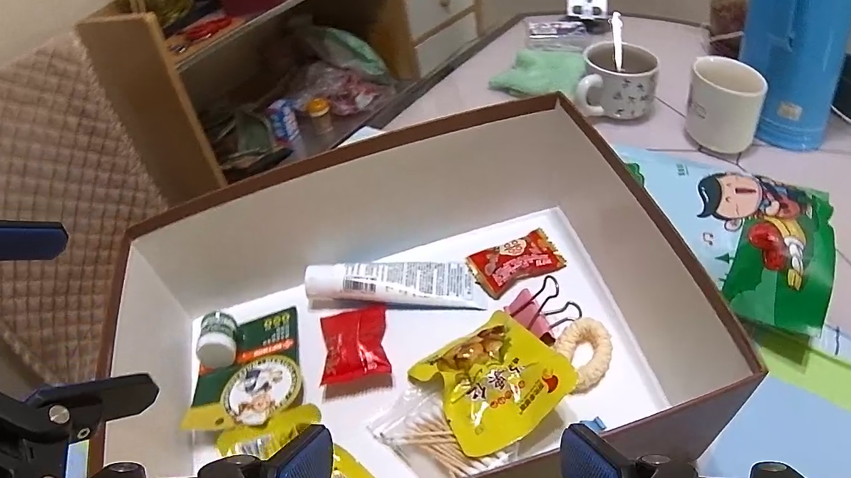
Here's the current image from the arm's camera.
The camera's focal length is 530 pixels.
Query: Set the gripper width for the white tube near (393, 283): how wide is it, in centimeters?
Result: 3.6 cm
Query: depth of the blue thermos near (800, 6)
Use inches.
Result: 14.6 in
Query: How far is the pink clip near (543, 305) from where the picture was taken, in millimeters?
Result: 383 mm
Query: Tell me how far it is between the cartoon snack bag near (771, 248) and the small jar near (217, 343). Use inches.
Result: 16.2 in
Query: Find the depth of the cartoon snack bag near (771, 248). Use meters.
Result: 0.326 m
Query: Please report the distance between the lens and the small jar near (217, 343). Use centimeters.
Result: 37.4 cm
